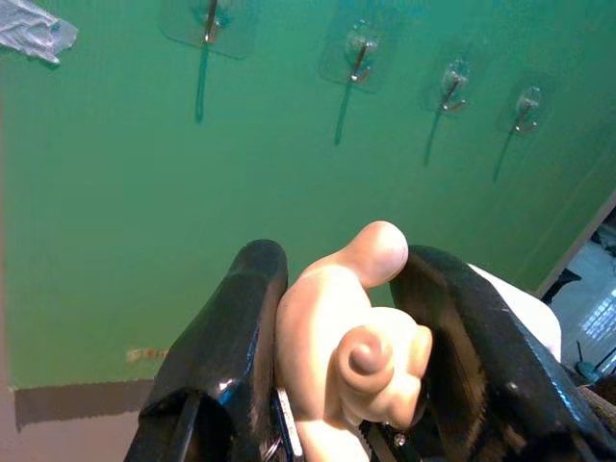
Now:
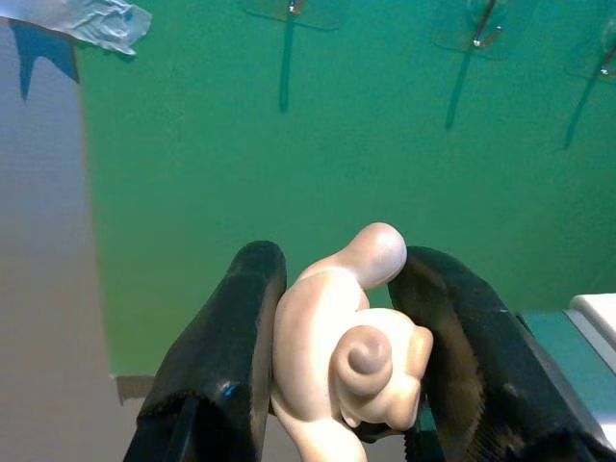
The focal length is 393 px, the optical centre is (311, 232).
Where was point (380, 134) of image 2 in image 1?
[283, 147]
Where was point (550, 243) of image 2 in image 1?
[424, 244]
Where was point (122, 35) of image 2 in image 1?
[47, 44]
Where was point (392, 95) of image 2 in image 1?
[292, 115]
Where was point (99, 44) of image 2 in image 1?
[22, 50]
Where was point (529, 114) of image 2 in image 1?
[401, 137]
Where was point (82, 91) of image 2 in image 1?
[1, 92]
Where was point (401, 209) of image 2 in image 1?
[303, 213]
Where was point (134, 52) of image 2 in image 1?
[58, 60]
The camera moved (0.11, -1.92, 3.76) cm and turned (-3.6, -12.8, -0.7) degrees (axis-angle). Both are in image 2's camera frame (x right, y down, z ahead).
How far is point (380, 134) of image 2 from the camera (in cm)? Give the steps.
Same point in image 1: (283, 147)
Lens distortion: small
With the camera's turn undone = (283, 147) rotated by (3.6, 12.8, 0.7) degrees = (373, 120)
Shift in y = 120 − 134 = -14 px
Pixels from centre = 120 − 232 = -112 px
Depth = (focal length × move down − pixels from centre × move ahead) / shift = (393 × (-1.92) − (-112) × 3.76) / (-14) = (-754.56 − (-421.12)) / (-14) = -333.44 / (-14) = 23.8 cm
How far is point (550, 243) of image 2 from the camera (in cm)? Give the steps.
Same point in image 1: (424, 244)
Lens distortion: small
With the camera's turn undone = (424, 244) rotated by (3.6, 12.8, 0.7) degrees = (527, 221)
Shift in x = 527 − 550 = -23 px
Pixels from centre = 527 − 311 = 216 px
Depth = (focal length × move right − pixels from centre × move ahead) / shift = (393 × 0.11 − 216 × 3.76) / (-23) = (43.23 − 812.16) / (-23) = -768.93 / (-23) = 33.4 cm
